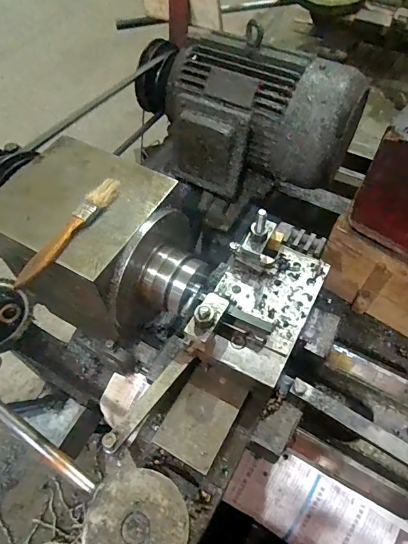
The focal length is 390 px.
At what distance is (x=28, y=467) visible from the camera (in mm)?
1196

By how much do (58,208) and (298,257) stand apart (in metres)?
0.295

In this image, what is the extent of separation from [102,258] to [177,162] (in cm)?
32.1

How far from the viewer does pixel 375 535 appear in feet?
1.565

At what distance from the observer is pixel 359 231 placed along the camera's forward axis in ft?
1.835

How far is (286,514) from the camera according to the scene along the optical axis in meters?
0.507

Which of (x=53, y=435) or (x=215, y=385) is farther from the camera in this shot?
(x=53, y=435)

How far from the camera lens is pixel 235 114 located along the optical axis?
564mm

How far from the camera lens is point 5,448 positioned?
121.9 centimetres

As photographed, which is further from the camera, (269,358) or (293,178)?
(293,178)

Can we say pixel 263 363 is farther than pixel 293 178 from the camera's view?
No

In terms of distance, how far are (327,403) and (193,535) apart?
0.194m

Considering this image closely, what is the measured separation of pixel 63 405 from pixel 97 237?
384 mm

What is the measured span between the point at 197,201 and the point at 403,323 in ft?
1.342

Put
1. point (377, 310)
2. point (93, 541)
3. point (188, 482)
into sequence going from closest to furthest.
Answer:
point (93, 541) → point (188, 482) → point (377, 310)

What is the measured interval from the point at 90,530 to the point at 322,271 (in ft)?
1.219

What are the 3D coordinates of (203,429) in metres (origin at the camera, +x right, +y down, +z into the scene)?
(-0.001, 0.171, 0.427)

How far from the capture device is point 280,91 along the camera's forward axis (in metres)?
0.579

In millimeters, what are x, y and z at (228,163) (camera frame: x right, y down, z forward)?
(38, -167, 604)

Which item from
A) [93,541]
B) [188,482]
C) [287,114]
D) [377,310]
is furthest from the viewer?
[377,310]

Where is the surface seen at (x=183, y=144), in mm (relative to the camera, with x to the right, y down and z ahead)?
(-33, -202, 621)

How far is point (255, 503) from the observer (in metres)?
0.520

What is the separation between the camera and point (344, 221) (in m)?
0.568
